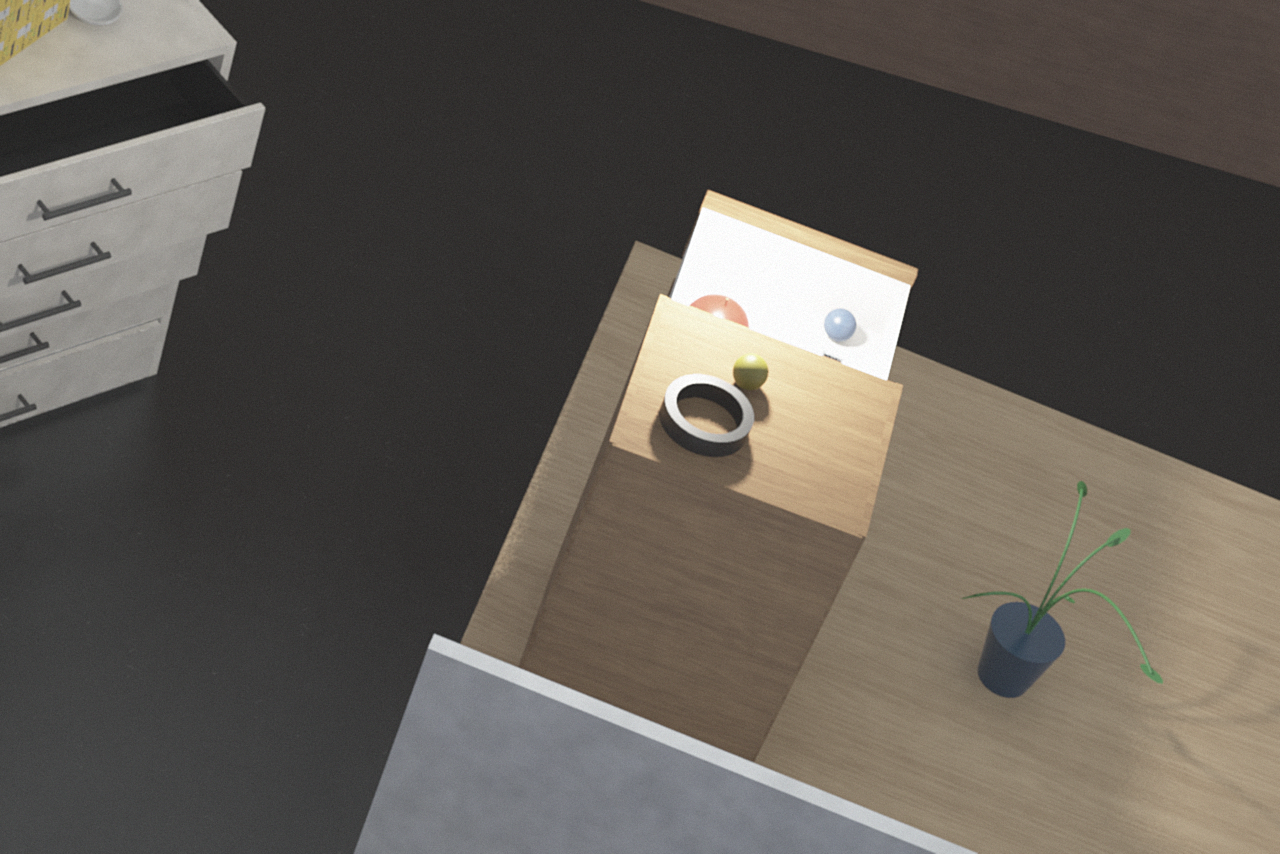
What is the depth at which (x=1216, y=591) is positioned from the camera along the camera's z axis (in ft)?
13.04

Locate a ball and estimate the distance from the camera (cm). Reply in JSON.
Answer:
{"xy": [750, 372], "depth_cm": 327.6}

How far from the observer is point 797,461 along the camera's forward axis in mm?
3248

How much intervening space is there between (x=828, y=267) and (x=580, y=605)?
0.52 m

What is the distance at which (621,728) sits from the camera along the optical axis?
2926 mm

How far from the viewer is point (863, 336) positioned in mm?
3592

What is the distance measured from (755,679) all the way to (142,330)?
178.4 centimetres

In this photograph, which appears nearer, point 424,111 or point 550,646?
point 550,646

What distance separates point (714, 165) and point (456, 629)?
135.8 cm

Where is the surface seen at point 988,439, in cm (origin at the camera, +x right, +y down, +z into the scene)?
(46.7, 1.7, 405.7)

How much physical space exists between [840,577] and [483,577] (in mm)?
1685

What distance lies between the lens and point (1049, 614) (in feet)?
12.23

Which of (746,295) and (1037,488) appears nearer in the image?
(746,295)

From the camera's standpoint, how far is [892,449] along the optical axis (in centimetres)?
399.0

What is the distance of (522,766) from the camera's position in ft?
9.84

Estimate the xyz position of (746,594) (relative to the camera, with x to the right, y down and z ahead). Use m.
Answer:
(0.116, 0.182, 3.285)

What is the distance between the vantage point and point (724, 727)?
3430 mm

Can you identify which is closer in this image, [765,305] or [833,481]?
[833,481]
